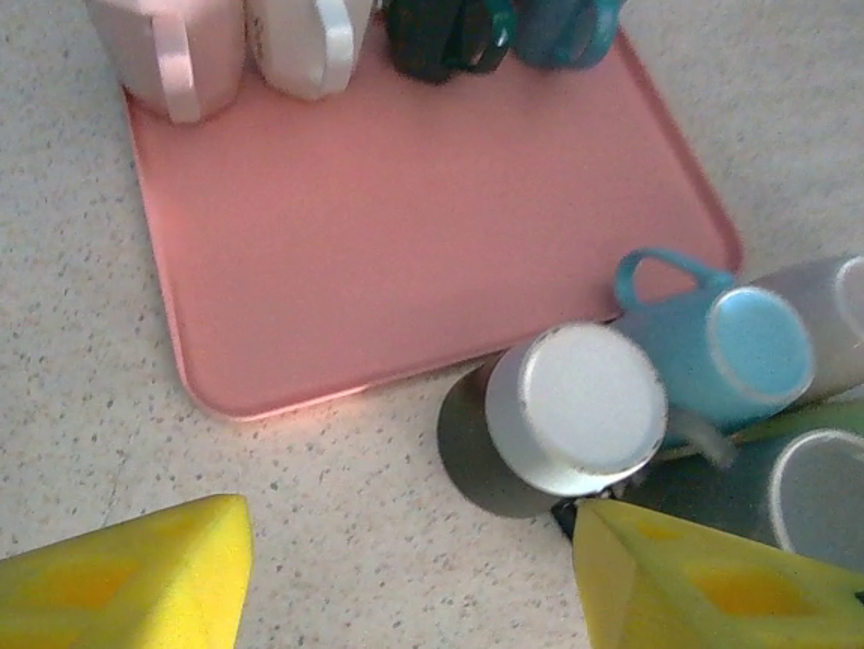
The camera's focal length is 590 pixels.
One person says the light blue mug seen at x=726, y=344 is left of the handle seen at x=170, y=36 in the camera view; another says right. Which word did the mistaken person use: right or left?

left

If you edit the photo so the light blue mug seen at x=726, y=344 and the handle seen at x=170, y=36 trade places, would the handle seen at x=170, y=36 then be on the right or left of the light blue mug seen at x=726, y=344?

right

